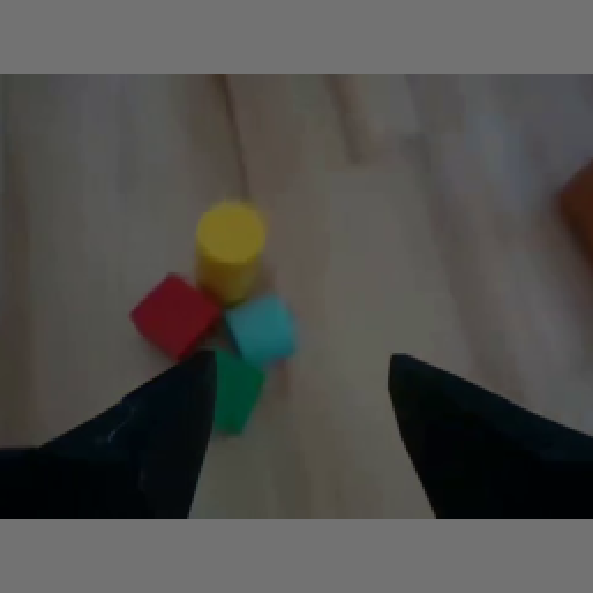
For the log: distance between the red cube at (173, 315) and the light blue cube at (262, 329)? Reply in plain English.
Straight-line distance, the red cube at (173, 315) to the light blue cube at (262, 329): 1.8 in.
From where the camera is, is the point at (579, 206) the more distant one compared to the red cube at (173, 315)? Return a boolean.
True
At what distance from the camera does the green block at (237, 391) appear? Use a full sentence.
The distance between the lens and the green block at (237, 391) is 7.2 in.
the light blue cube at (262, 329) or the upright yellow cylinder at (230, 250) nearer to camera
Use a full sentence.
The nearer to the camera, of the light blue cube at (262, 329) and the upright yellow cylinder at (230, 250), is the upright yellow cylinder.
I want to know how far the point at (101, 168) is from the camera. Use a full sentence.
The camera is separated from the point at (101, 168) by 9.0 in.
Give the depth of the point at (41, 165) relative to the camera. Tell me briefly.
The point at (41, 165) sits 8.7 in from the camera.
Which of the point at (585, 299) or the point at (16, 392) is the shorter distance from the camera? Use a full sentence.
Depth-wise, of the point at (585, 299) and the point at (16, 392), the nearer is the point at (16, 392).
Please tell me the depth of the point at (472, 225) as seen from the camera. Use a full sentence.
The distance from the camera to the point at (472, 225) comes out to 10.9 in.
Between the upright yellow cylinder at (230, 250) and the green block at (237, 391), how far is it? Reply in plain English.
Straight-line distance, the green block at (237, 391) to the upright yellow cylinder at (230, 250): 2.5 in.
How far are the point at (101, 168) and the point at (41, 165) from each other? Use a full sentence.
Taking depth into account, the point at (101, 168) and the point at (41, 165) are 1.3 in apart.
